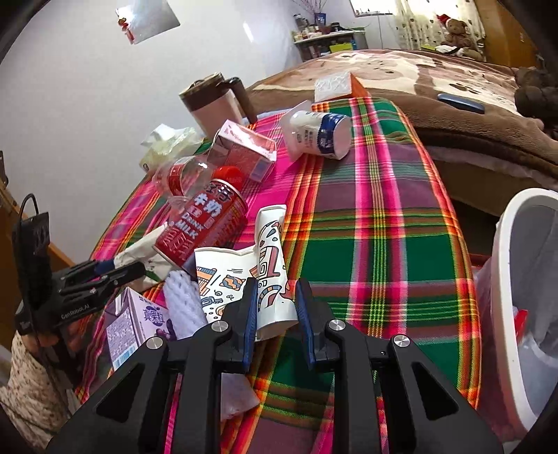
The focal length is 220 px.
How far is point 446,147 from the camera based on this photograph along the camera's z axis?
0.32 metres

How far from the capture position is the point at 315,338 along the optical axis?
72 millimetres

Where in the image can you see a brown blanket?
(436, 77)

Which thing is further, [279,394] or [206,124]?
[206,124]

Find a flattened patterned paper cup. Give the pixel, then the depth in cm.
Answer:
(269, 276), 10.9 cm

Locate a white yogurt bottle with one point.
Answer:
[321, 134]

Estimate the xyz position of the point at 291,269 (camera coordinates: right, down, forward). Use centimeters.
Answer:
(1.3, 2.7, 15.6)

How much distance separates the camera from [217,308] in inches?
4.84

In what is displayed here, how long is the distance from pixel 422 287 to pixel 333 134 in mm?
154

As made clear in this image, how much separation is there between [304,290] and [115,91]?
1410 mm

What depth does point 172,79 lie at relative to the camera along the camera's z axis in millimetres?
1015

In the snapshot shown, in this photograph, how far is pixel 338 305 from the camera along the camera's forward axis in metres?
0.13

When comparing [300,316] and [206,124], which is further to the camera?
[206,124]

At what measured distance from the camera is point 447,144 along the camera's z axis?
316 millimetres

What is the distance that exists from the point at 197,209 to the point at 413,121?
45.8cm

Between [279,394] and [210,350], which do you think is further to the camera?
[279,394]

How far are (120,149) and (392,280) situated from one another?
1343 mm

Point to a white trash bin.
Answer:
(516, 279)

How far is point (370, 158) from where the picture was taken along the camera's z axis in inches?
7.90

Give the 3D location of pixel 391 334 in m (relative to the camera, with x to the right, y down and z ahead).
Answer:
(0.068, 0.059, 0.101)

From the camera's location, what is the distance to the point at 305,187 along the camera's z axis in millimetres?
208

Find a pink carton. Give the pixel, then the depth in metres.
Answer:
(244,150), 0.209 metres
